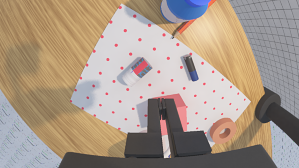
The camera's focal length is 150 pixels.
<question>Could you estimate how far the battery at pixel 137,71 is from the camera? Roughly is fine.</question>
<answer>The camera sees the battery at pixel 137,71 at a depth of 24 cm.</answer>
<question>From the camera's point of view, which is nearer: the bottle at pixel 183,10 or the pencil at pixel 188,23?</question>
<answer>Comparing how far the bottle at pixel 183,10 and the pencil at pixel 188,23 are from the camera, the nearer is the bottle.</answer>
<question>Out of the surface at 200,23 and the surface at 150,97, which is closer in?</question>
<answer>From the camera's viewpoint, the closer of the surface at 200,23 and the surface at 150,97 is the surface at 200,23.</answer>
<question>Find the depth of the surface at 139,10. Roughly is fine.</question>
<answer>The z-distance from the camera to the surface at 139,10 is 23 cm.</answer>
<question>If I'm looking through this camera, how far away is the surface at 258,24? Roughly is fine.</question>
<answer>Along the camera's viewing axis, the surface at 258,24 is 49 cm out.</answer>
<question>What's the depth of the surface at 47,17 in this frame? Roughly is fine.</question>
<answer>The depth at the surface at 47,17 is 22 cm.</answer>
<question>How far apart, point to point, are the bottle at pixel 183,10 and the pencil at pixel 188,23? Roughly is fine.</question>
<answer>The direct distance between the bottle at pixel 183,10 and the pencil at pixel 188,23 works out to 9 cm.</answer>
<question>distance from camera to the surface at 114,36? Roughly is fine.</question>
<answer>The z-distance from the camera to the surface at 114,36 is 24 cm.</answer>
